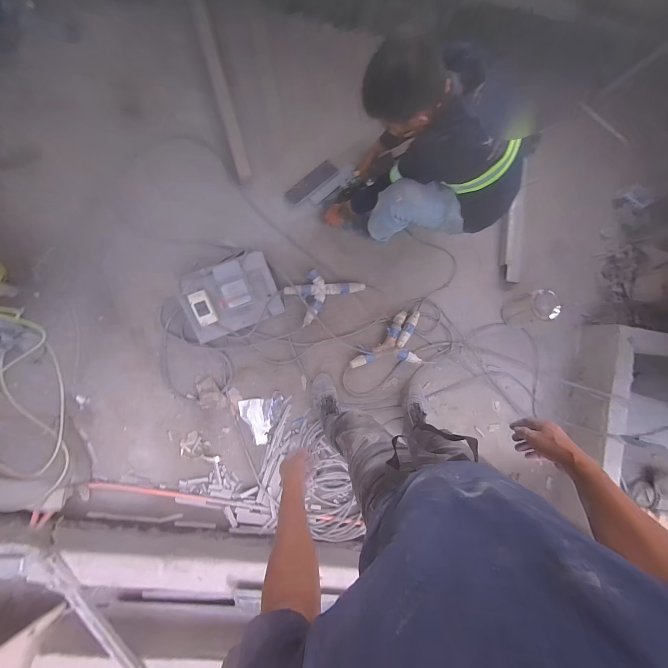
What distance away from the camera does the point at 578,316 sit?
1612 millimetres

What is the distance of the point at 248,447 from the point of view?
1391 mm

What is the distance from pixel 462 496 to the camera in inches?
12.95

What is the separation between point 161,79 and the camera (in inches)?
54.43

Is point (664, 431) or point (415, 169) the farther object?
point (664, 431)

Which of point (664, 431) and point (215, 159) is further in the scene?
point (664, 431)

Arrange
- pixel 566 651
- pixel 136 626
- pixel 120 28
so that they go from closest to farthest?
pixel 566 651 → pixel 136 626 → pixel 120 28

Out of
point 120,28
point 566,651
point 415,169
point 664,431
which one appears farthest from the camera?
point 664,431

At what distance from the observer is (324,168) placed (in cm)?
135.1

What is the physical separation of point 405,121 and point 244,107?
101.1cm

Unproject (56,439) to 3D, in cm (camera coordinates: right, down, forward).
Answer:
(-128.0, 48.9, 130.5)

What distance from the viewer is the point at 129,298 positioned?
4.377 feet

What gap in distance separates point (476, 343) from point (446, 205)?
2.722ft

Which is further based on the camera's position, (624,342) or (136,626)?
(624,342)

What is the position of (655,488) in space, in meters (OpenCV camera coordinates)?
(1.869, 0.898, 1.648)

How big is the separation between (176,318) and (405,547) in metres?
1.404

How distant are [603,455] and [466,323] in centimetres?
95.1

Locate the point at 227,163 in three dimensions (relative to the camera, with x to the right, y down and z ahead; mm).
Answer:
(-519, -828, 1377)

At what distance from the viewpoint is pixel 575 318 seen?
1612 millimetres

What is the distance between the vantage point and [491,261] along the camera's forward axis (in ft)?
4.929

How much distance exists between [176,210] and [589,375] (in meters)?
2.259

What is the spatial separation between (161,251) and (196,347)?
1.596 feet

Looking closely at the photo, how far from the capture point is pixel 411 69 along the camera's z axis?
2.346 ft
